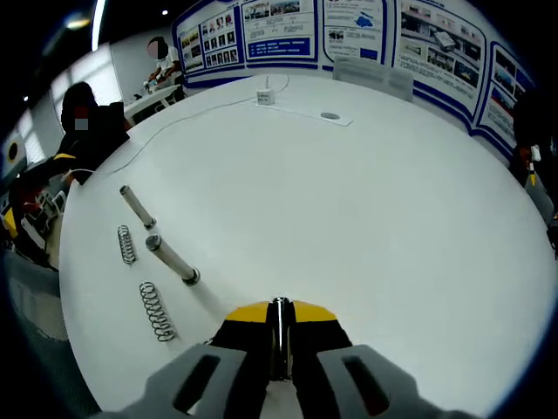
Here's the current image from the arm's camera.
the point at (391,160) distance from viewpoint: 23.2 cm
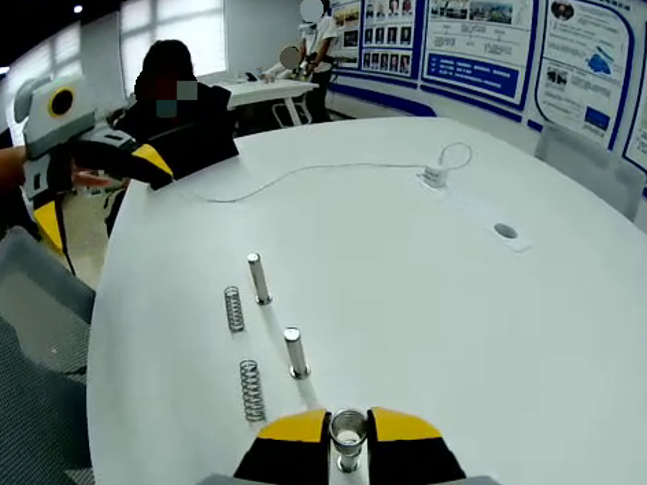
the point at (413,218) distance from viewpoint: 41.4 cm
